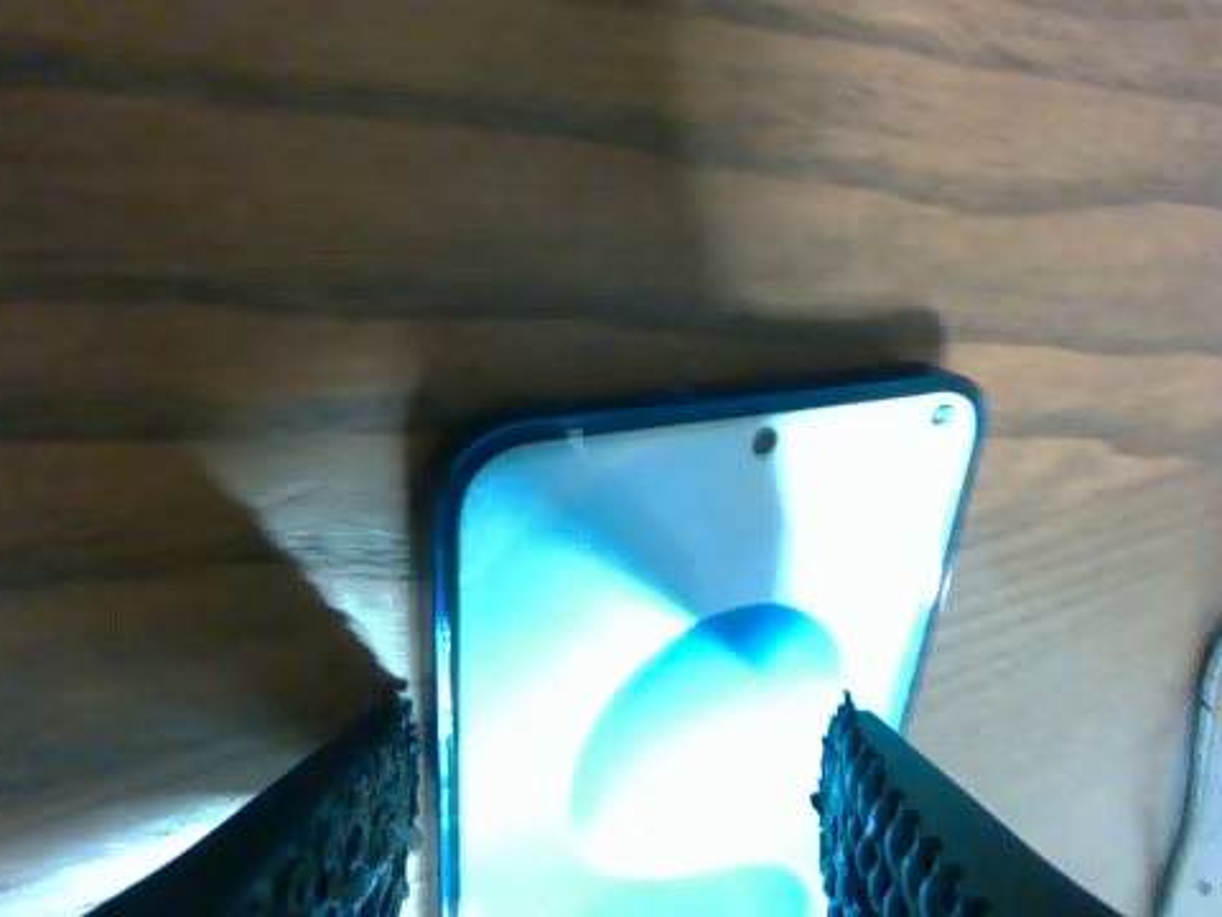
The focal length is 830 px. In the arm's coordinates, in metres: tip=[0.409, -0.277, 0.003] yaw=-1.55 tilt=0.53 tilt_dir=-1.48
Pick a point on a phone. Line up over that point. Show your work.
Phone: at (696, 546)
Spot straight below the gripper: (597, 732)
Gap right in the picture ≈ 0.012 m
Gap up in the picture ≈ 0.022 m
Picture right, in the arm's axes = (cos(yaw), sin(yaw)) = (cos(-1.55), sin(-1.55)) = (0.021, -1.000)
Picture up, in the arm's axes = (-sin(yaw), cos(yaw)) = (1.000, 0.021)
Move = gap right × picture right + gap up × picture up = 0.012 × (0.021, -1.000) + 0.022 × (1.000, 0.021) = (0.022, -0.012) m
Target = tip + move = (0.409, -0.277) + (0.022, -0.012) = (0.431, -0.289) m
Length of the move = √(0.022² + (-0.012)²) = 0.025 m
Lined up already (within 0.02 m)? 0.025 ≥ 0.02, so no
